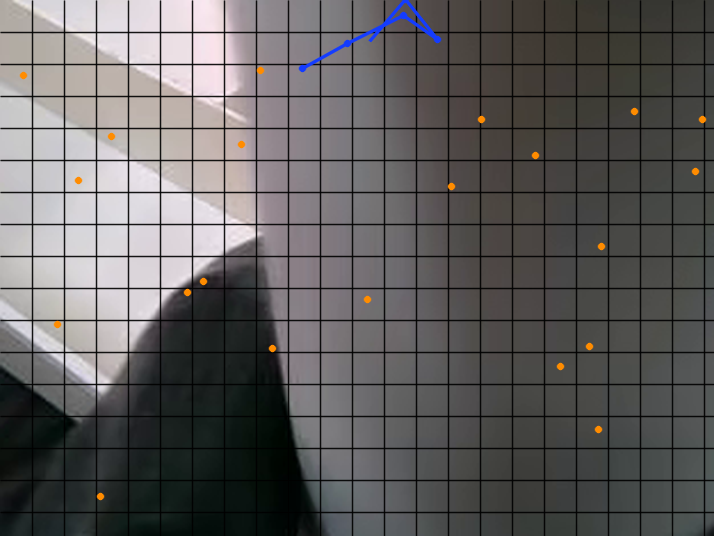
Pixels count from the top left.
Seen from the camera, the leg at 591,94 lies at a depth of 5 cm.
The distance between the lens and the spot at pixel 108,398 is 7 cm.
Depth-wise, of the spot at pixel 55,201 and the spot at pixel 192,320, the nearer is the spot at pixel 192,320.
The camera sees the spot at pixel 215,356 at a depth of 6 cm.
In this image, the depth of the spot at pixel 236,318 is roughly 7 cm.
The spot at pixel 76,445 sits 6 cm from the camera.
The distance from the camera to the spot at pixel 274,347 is 7 cm.
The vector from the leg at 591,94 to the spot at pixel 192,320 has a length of 3 cm.
